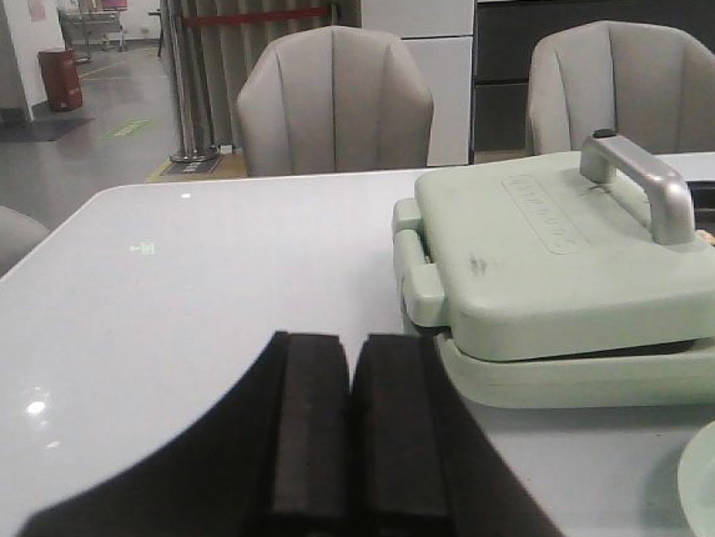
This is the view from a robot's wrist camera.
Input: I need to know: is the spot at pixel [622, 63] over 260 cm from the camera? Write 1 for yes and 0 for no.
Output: 0
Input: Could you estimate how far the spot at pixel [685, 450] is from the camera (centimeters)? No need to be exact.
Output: 34
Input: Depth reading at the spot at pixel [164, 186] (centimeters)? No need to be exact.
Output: 92
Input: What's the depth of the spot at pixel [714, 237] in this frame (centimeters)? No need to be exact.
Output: 52
